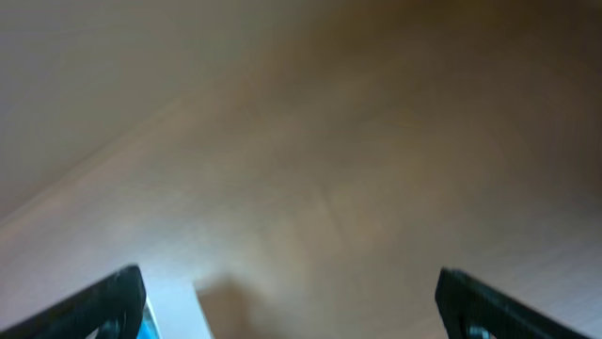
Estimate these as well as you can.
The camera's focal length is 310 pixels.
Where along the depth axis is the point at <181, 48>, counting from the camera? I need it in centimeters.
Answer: approximately 48.5 centimeters
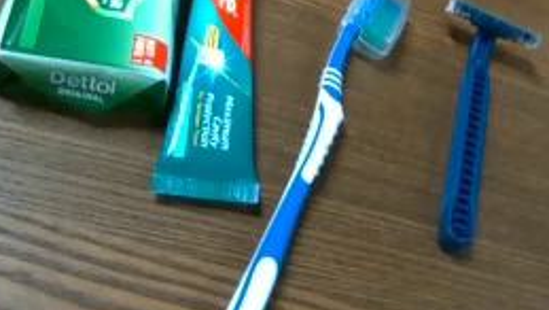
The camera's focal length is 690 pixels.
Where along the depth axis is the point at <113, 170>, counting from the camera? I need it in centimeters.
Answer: approximately 22.7 centimeters
